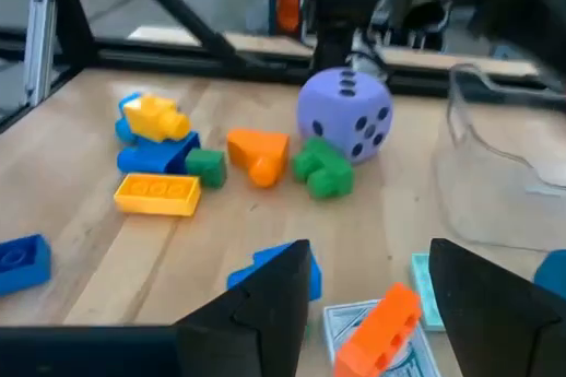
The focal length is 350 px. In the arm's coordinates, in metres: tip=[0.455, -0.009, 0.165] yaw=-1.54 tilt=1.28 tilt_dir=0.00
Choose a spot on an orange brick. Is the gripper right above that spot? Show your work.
Orange brick: pixel (366, 354)
Spot straight below the gripper: below the picture
Error right in the picture: about 0.015 m
Error up in the picture: about 0.025 m
Picture right, in the arm's axes = (cos(yaw), sin(yaw)) = (cos(-1.54), sin(-1.54)) = (0.031, -1.000)
Picture up, in the arm's axes = (-sin(yaw), cos(yaw)) = (1.000, 0.031)
Move = error right * picture right + error up * picture up = 0.015 * (0.031, -1.000) + 0.025 * (1.000, 0.031) = (0.025, -0.014) m
Target = tip + move = (0.455, -0.009) + (0.025, -0.014) = (0.480, -0.023) m
Distance to move = sqrt(0.025^2 + (-0.014)^2) = 0.029 m
Lined up (within 0.02 m)? 0.029 >= 0.02, so no
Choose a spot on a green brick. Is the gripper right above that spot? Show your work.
Green brick: pixel (205, 163)
Spot straight below the gripper: below the picture
Error right in the picture: about -0.124 m
Error up in the picture: about 0.205 m
Picture right, in the arm's axes = (cos(yaw), sin(yaw)) = (cos(-1.54), sin(-1.54)) = (0.031, -1.000)
Picture up, in the arm's axes = (-sin(yaw), cos(yaw)) = (1.000, 0.031)
Move = error right * picture right + error up * picture up = -0.124 * (0.031, -1.000) + 0.205 * (1.000, 0.031) = (0.201, 0.130) m
Target = tip + move = (0.455, -0.009) + (0.201, 0.130) = (0.656, 0.121) m
Distance to move = sqrt(0.201^2 + 0.130^2) = 0.239 m
Lined up (within 0.02 m)? 0.239 >= 0.02, so no
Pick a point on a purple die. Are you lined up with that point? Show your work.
Purple die: pixel (344, 104)
Spot straight below the gripper: below the picture
Error right in the picture: about 0.004 m
Error up in the picture: about 0.252 m
Picture right, in the arm's axes = (cos(yaw), sin(yaw)) = (cos(-1.54), sin(-1.54)) = (0.031, -1.000)
Picture up, in the arm's axes = (-sin(yaw), cos(yaw)) = (1.000, 0.031)
Move = error right * picture right + error up * picture up = 0.004 * (0.031, -1.000) + 0.252 * (1.000, 0.031) = (0.252, 0.004) m
Target = tip + move = (0.455, -0.009) + (0.252, 0.004) = (0.707, -0.005) m
Distance to move = sqrt(0.252^2 + 0.004^2) = 0.252 m
Lined up (within 0.02 m)? 0.252 >= 0.02, so no
